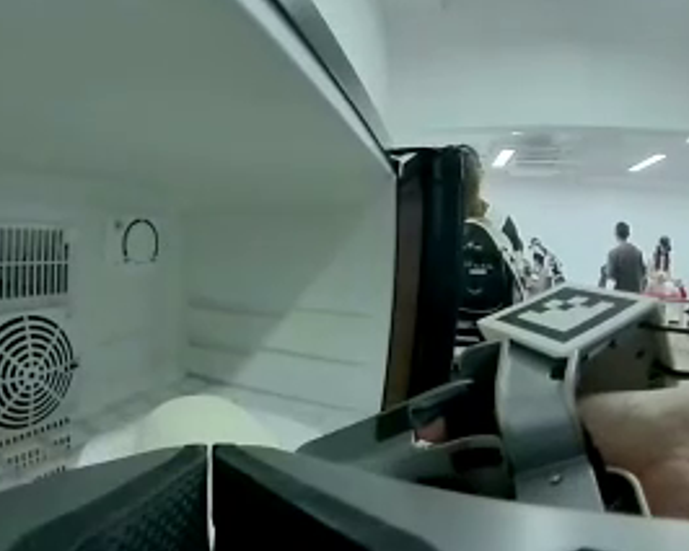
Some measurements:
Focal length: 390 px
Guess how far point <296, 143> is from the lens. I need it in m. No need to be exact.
0.19 m
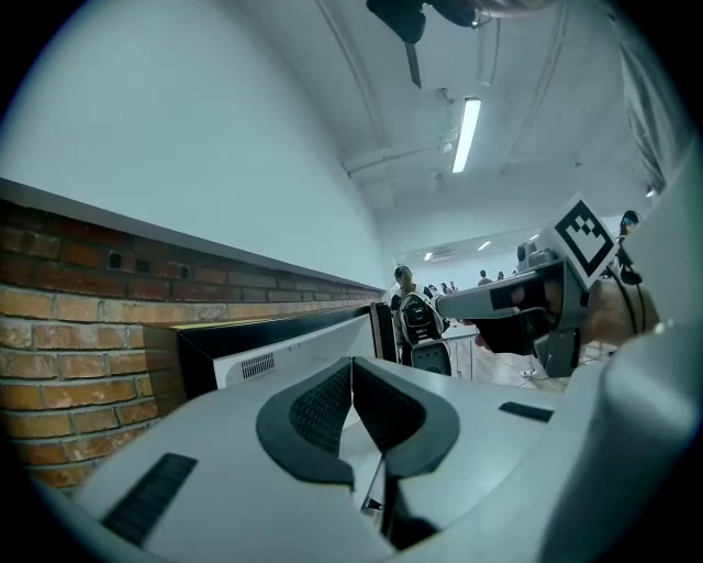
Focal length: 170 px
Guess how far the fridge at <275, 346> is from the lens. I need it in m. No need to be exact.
0.14 m
